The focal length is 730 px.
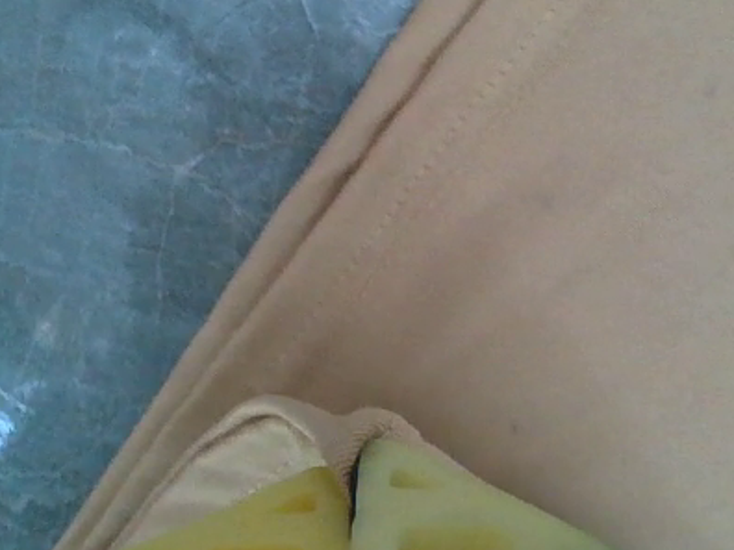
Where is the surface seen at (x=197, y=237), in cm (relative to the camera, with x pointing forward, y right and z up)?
(13.6, -3.2, 0.7)

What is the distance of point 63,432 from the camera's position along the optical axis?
0.143 metres

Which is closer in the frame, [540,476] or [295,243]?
[295,243]

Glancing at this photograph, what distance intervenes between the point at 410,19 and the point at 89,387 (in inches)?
3.66

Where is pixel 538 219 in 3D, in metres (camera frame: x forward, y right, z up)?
(0.144, 0.034, 0.011)

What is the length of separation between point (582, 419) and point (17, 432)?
0.115 m

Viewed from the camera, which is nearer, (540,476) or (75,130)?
(75,130)

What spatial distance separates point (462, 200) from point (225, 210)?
45 mm

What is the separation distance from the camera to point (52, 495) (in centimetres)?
14.6

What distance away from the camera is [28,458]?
0.144 metres

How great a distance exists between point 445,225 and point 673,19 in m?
0.058

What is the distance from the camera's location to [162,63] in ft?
0.416

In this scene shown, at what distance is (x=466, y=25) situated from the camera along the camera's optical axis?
13.2 cm

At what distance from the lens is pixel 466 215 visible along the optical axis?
0.142 meters

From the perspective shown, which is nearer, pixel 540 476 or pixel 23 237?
pixel 23 237

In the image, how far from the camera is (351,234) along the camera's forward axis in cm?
14.0

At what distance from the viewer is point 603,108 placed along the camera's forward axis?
0.457 feet

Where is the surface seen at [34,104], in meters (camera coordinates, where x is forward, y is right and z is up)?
(0.126, -0.059, 0.030)

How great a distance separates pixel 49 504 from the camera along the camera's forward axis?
0.147 metres

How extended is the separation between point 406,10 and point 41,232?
3.09 inches

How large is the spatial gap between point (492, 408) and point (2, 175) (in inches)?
4.16
